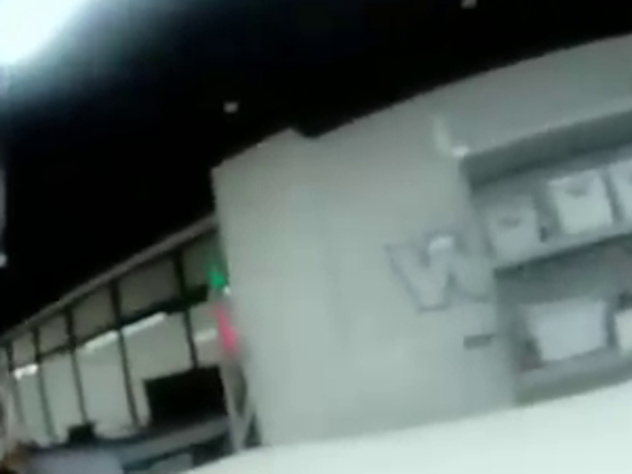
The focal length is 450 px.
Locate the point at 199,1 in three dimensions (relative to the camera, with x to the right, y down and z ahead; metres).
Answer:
(-0.637, -1.397, 2.281)

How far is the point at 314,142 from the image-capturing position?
3.640 metres

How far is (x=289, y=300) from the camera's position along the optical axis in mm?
3328

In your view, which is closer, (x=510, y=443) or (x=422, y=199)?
(x=510, y=443)

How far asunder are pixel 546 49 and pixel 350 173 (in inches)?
72.65

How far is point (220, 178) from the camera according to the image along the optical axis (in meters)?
3.887

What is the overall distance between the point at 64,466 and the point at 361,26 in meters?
3.304

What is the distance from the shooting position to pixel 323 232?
3346mm

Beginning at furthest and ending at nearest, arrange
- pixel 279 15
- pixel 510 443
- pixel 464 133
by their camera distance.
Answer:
pixel 464 133 > pixel 279 15 > pixel 510 443

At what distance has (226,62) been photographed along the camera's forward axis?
2809 millimetres

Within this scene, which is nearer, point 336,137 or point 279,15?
point 279,15

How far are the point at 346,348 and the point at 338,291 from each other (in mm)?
413

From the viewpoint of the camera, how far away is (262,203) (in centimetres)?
361.5

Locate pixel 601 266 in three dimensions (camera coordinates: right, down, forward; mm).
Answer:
(1806, 106, 2426)

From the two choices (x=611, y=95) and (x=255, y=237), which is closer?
(x=611, y=95)

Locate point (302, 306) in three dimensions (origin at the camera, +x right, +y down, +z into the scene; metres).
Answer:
(-0.099, 0.512, 3.276)

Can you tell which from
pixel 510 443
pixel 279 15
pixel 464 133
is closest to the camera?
pixel 510 443

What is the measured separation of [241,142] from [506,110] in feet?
6.901

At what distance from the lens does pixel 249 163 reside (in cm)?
376.4

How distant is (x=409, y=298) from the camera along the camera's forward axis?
308.2 cm

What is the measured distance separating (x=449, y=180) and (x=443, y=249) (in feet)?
1.643

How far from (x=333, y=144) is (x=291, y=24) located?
45.49 inches

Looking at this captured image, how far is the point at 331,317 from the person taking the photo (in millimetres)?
3146
